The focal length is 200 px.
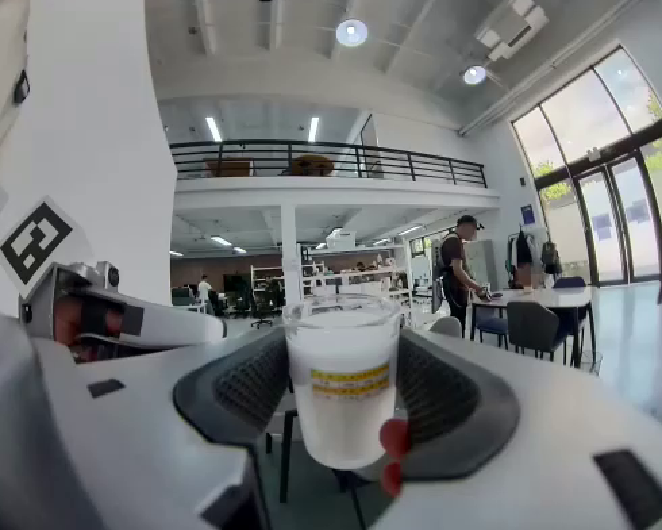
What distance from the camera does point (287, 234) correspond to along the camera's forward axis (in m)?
3.21

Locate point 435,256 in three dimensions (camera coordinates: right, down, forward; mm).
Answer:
(1191, -77, 2169)

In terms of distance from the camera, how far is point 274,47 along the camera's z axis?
10.551 feet

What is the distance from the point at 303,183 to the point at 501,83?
206.65 inches

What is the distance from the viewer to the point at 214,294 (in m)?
7.50

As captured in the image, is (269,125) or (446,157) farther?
(269,125)

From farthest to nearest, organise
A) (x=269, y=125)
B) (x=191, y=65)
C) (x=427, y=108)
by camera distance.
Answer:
(x=269, y=125) > (x=427, y=108) > (x=191, y=65)

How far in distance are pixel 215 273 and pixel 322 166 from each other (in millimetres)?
6608

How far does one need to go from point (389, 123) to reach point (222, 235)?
5.57 m

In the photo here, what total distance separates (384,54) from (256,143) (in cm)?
406.3

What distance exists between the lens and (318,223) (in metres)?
5.51

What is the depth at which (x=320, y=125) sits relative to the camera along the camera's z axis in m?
5.53

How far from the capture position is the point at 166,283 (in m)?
1.23

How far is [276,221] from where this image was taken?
4535 mm

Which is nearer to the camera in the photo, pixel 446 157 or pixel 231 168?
pixel 231 168

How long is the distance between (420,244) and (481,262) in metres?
3.33

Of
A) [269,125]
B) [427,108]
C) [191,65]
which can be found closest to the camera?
[191,65]

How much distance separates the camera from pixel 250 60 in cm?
313.8

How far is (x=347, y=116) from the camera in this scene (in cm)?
521.9

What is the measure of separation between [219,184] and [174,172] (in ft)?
6.02

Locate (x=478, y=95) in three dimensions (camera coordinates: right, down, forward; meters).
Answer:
(4.102, -4.530, 3.641)

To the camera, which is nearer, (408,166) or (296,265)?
(296,265)

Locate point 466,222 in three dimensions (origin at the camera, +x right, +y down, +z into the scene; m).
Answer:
(1.481, -0.428, 1.933)
